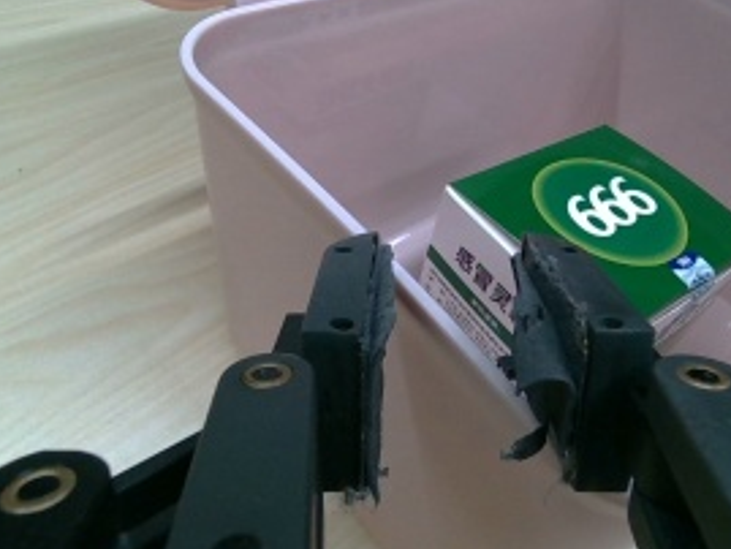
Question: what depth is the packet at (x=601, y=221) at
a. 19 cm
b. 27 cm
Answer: a.

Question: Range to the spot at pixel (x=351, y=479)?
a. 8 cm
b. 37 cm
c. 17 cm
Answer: a.

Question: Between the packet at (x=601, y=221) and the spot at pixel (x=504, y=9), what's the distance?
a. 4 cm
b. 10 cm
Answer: b.

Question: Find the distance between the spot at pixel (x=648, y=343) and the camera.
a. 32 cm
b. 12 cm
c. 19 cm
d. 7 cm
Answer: d.

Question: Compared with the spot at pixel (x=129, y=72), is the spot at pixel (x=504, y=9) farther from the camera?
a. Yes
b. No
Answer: b.

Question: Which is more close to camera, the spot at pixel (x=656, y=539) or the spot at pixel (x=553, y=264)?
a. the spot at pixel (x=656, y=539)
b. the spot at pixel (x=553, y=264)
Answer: a.

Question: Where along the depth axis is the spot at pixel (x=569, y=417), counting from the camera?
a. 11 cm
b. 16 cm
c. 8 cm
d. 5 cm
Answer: c.

